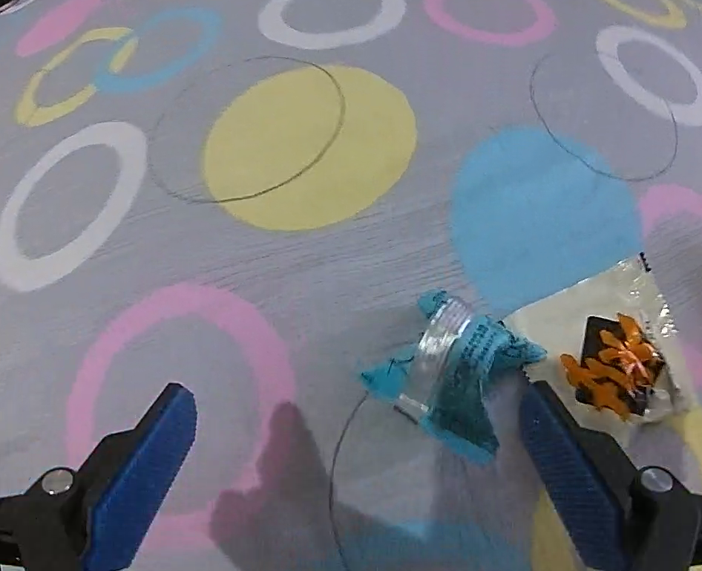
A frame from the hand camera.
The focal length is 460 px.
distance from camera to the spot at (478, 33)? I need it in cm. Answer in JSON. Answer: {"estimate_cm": 25.4}
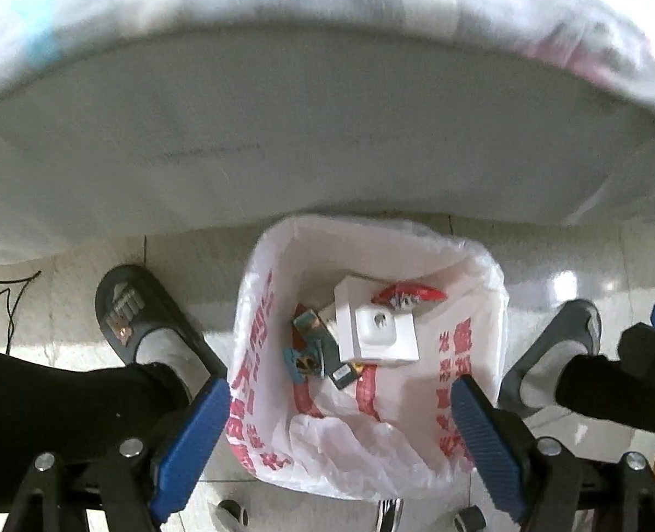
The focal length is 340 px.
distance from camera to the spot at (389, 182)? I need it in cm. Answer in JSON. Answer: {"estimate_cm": 21.8}
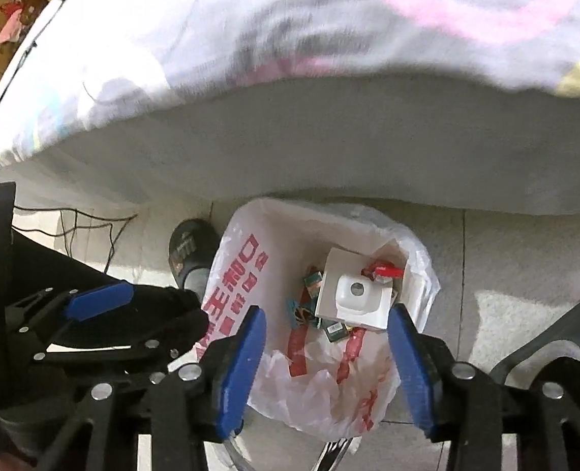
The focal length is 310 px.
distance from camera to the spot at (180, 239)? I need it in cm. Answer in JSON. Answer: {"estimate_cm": 59.1}
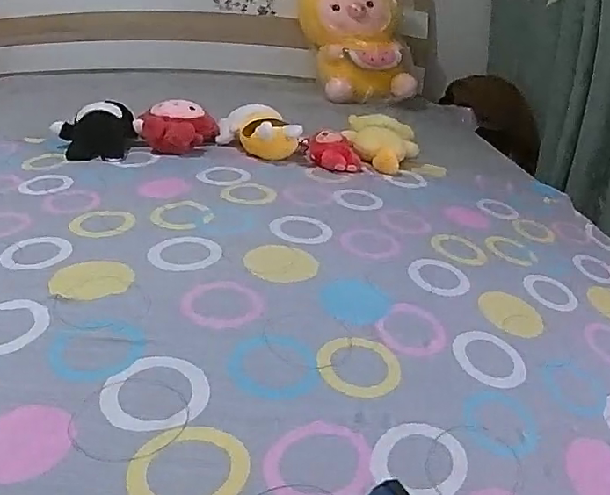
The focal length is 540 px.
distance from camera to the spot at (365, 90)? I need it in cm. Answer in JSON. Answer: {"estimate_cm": 185.4}
